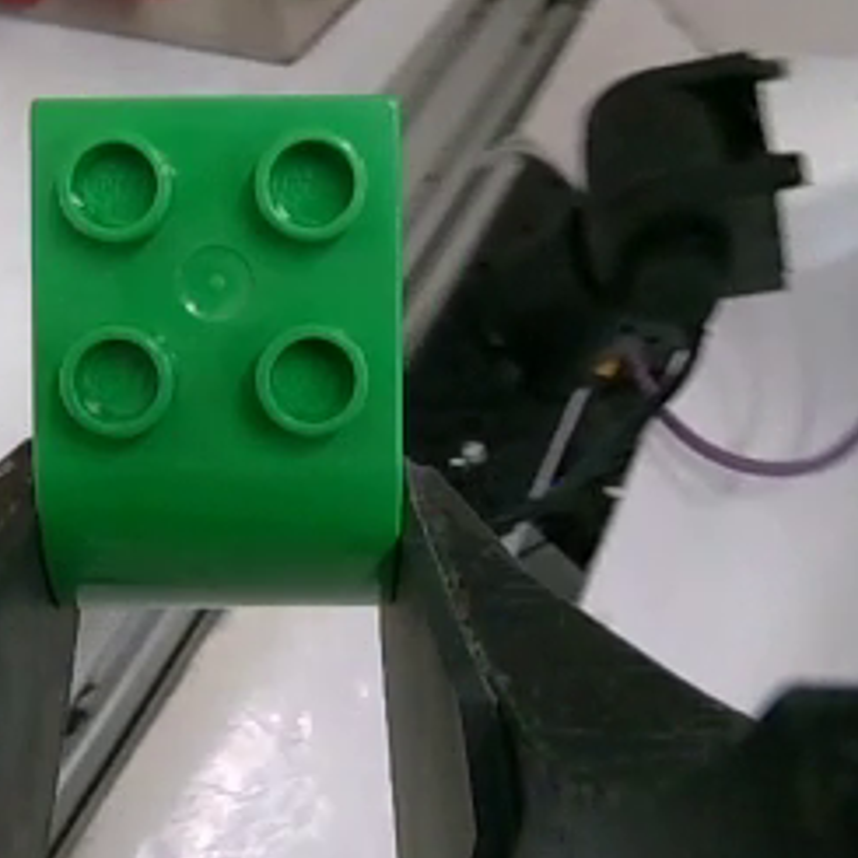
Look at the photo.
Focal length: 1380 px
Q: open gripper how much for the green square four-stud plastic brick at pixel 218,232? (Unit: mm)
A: Roughly 32 millimetres
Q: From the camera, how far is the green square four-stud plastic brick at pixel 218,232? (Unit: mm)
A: Roughly 118 millimetres
